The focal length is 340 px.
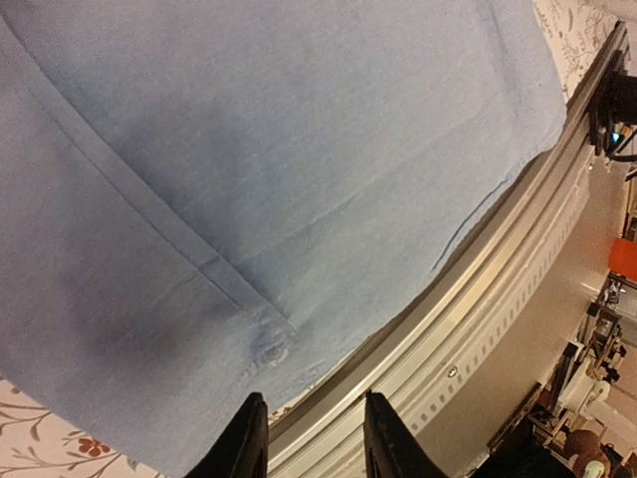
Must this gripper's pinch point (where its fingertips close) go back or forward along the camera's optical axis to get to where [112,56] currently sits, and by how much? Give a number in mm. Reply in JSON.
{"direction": "back", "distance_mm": 18}

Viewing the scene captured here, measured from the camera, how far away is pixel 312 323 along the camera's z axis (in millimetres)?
144

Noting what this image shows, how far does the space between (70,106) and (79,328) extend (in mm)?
74

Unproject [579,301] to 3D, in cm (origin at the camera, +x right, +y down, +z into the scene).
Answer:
(45.5, 11.5, 45.4)

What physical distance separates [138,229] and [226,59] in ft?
0.19

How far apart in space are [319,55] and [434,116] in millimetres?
62

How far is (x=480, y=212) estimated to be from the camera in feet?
0.57

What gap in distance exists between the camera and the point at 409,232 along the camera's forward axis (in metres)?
0.15

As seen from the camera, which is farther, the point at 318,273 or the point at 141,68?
the point at 318,273

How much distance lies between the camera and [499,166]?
0.566 feet

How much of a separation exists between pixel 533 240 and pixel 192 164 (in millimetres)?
270

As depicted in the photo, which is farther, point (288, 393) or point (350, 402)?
point (350, 402)

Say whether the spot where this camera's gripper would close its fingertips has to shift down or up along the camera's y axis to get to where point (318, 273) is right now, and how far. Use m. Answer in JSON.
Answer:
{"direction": "up", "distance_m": 0.036}

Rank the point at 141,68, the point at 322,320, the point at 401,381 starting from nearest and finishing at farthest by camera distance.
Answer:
1. the point at 141,68
2. the point at 322,320
3. the point at 401,381

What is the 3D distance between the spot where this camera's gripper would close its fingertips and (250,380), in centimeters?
5.5

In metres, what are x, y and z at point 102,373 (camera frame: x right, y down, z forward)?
(-0.082, 0.053, 0.105)

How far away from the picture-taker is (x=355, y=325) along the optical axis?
0.16 m

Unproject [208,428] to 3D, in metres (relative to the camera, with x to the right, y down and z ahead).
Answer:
(-0.050, 0.091, 0.136)

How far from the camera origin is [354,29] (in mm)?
108

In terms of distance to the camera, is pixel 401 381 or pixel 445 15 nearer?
pixel 445 15

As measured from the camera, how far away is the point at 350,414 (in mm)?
189

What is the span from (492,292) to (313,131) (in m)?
0.20

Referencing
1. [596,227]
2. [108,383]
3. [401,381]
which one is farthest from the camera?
[596,227]

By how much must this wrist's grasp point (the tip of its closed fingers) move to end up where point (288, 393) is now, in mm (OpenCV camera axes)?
(-14, 27, 61)

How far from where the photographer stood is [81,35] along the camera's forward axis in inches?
2.72

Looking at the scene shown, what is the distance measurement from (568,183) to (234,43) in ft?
1.05

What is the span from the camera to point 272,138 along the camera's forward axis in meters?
0.11
